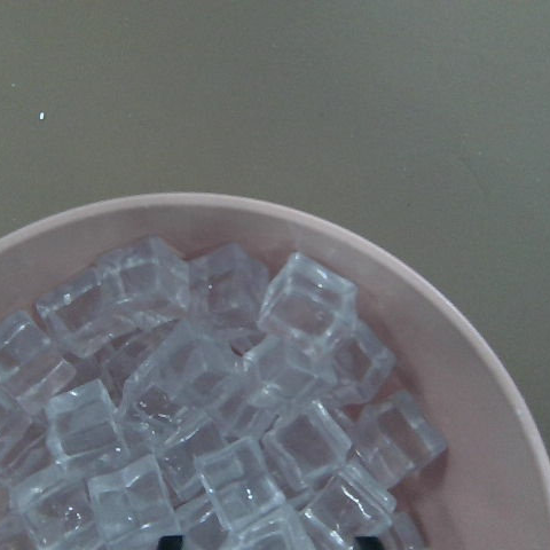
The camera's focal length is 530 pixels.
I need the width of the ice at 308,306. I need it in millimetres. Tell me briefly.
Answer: Measured across, the ice at 308,306 comes to 31 millimetres.
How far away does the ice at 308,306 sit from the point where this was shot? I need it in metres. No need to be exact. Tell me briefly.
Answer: The distance from the camera to the ice at 308,306 is 0.17 metres.
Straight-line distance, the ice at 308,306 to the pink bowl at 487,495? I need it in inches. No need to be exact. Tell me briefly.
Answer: The straight-line distance between the ice at 308,306 and the pink bowl at 487,495 is 3 inches.
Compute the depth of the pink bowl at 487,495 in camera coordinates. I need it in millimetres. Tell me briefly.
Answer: Along the camera's viewing axis, the pink bowl at 487,495 is 164 millimetres out.
